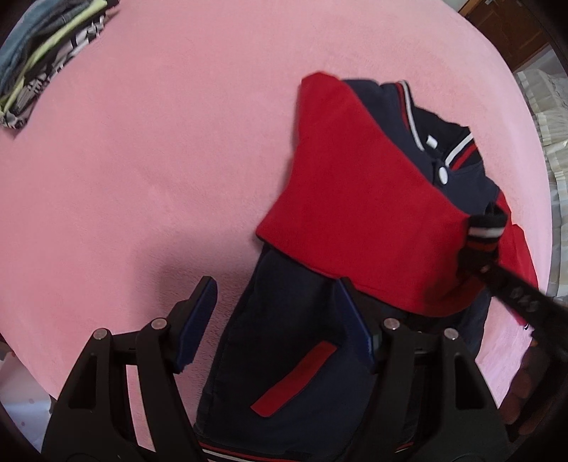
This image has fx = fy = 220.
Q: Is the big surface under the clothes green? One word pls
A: No
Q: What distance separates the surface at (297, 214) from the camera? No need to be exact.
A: 14 cm
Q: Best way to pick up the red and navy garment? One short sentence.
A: Pinch a fold of the fabric gently and lift slowly so it doesn't snag.
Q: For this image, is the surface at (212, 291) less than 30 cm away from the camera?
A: Yes
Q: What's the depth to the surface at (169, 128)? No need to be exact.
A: 15 cm
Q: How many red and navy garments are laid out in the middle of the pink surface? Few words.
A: Just one
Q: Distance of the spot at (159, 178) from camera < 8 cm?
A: No
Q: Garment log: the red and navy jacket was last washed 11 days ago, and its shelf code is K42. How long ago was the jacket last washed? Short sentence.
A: The jacket was last washed 11 days ago.
